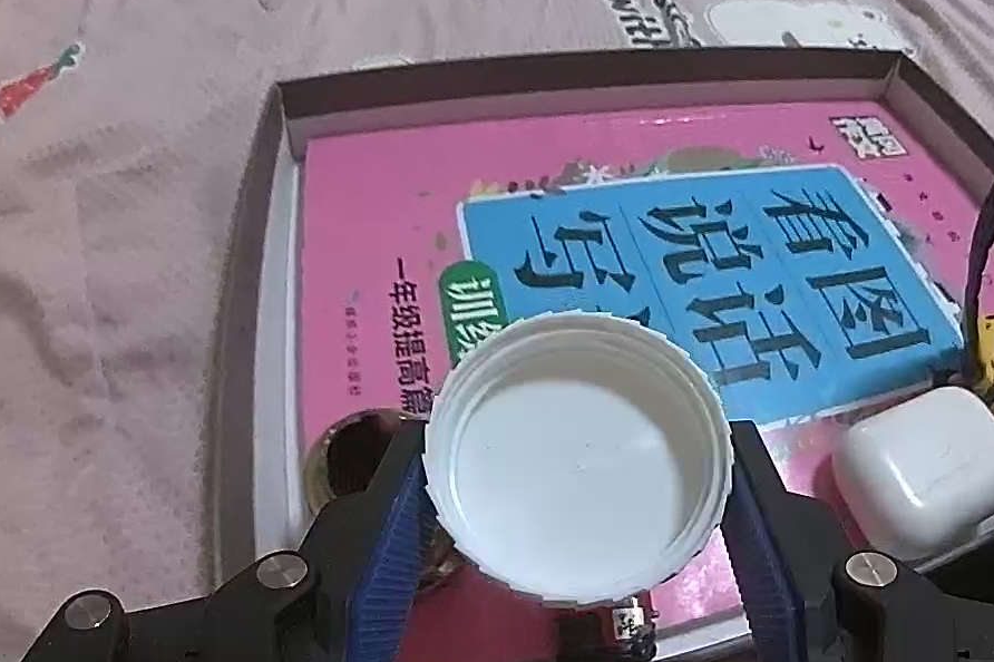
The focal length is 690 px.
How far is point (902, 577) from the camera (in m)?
0.073
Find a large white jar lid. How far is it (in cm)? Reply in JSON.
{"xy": [576, 455], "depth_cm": 11.2}
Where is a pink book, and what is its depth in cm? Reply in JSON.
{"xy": [373, 232], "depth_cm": 23.7}
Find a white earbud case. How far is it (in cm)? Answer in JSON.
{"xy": [925, 466], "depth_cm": 16.6}
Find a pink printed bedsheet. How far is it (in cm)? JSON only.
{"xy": [39, 165], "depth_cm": 22.9}
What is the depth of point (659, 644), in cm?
14.2
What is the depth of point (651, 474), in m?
0.112
